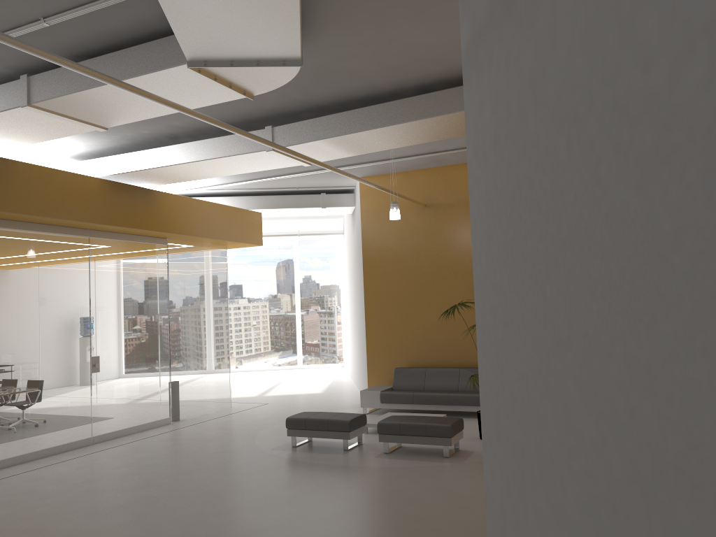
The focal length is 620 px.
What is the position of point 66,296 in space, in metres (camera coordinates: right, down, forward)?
(-4.31, 0.41, 9.15)

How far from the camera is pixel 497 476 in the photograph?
12.6 feet

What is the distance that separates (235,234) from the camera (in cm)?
1220

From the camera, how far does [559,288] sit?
2815 mm

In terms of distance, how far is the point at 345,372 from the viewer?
18.5 meters

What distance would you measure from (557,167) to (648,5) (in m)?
0.86

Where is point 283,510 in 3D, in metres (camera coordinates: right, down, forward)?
(-0.71, 2.31, 5.92)

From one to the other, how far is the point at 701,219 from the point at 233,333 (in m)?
19.0

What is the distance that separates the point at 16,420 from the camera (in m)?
8.32

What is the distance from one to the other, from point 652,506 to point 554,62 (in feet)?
6.09

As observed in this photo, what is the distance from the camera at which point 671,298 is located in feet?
6.40

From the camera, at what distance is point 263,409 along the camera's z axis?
12109mm

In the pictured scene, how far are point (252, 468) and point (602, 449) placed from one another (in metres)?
5.86

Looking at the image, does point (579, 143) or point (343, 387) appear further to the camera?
point (343, 387)

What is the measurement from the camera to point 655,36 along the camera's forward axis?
199 cm

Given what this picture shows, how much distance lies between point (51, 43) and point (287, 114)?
3.10 metres

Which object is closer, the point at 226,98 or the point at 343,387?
the point at 226,98

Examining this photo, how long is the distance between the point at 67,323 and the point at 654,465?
882 centimetres

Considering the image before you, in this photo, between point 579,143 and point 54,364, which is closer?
point 579,143

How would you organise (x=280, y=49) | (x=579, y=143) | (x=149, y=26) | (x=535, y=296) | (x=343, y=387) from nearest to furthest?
(x=579, y=143) < (x=535, y=296) < (x=280, y=49) < (x=149, y=26) < (x=343, y=387)

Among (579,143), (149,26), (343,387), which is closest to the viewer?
(579,143)

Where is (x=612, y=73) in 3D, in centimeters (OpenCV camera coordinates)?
(93, -71, 226)

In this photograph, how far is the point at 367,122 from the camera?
7.54 m
